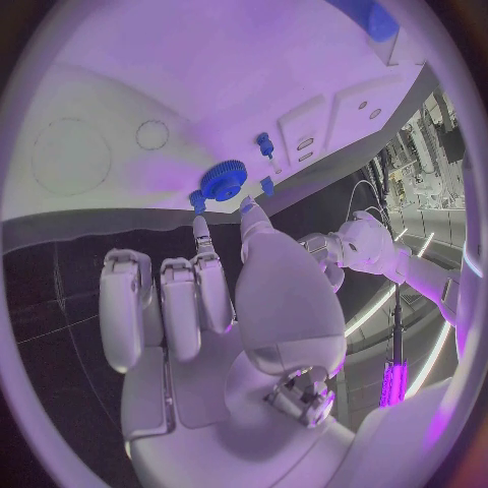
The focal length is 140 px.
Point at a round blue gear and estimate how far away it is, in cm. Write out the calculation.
Location: (224, 180)
Endpoints: (207, 198), (242, 162)
Apparent size = √((242 - 207)² + (198 - 162)²) = 50 px
Physical size ≈ 5.6 cm
Distance from the camera = focal length × physical size / apparent size = 140 × 5.6 / 50 = 15.7 cm
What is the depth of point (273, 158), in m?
0.170
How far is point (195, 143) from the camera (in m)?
0.099
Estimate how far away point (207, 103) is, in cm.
6.2
